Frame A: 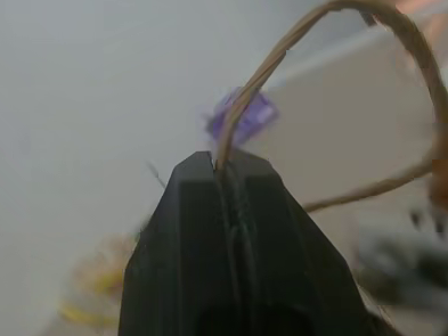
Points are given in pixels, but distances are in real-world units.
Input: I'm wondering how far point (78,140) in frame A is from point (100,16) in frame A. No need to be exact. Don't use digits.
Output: two hundred fifty-five millimetres
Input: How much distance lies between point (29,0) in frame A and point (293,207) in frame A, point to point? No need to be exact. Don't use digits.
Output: eight hundred forty-seven millimetres
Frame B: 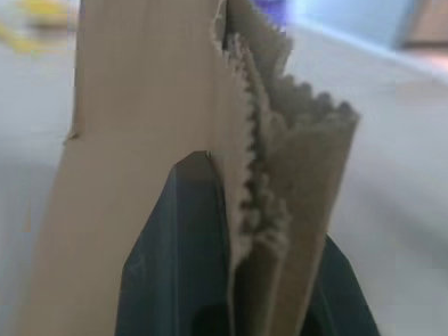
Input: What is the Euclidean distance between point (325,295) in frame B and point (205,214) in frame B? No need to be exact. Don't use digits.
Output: twenty-one millimetres
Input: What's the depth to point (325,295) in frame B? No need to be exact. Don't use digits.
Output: sixty-seven millimetres
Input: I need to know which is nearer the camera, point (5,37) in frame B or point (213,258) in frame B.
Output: point (213,258) in frame B
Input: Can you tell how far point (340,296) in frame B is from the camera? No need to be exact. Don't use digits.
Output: sixty-seven millimetres
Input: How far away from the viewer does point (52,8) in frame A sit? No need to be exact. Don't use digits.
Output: seven hundred ninety-two millimetres
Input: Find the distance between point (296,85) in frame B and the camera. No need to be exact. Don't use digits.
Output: seventy millimetres
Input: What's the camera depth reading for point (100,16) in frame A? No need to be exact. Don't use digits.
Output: eight hundred forty-four millimetres
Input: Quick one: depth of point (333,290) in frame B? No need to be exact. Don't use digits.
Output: sixty-eight millimetres
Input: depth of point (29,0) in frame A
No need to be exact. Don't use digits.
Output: seven hundred seventy-two millimetres
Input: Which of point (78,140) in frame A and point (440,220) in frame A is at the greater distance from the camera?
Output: point (78,140) in frame A
